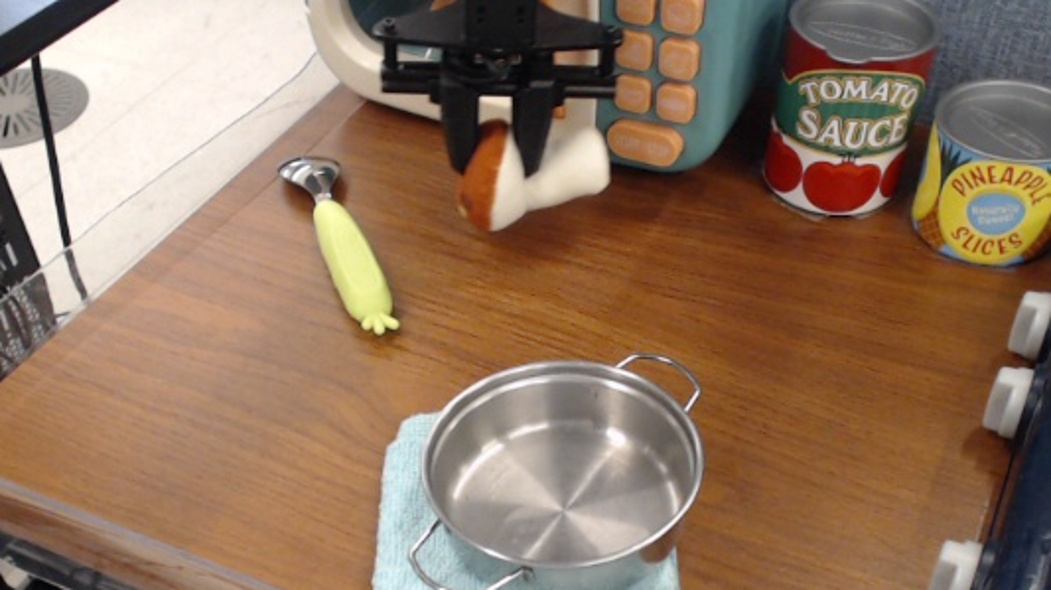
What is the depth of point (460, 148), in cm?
52.3
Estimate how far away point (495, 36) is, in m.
0.49
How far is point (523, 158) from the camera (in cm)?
52.9
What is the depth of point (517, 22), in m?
0.48
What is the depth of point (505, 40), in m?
0.49
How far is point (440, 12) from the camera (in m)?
0.50
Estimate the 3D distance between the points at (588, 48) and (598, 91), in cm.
2.3
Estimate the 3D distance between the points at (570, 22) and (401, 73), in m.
0.07
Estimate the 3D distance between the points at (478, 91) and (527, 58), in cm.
3.0
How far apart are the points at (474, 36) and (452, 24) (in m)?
0.02
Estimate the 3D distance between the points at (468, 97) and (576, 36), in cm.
5.2
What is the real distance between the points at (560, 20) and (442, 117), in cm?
6.4
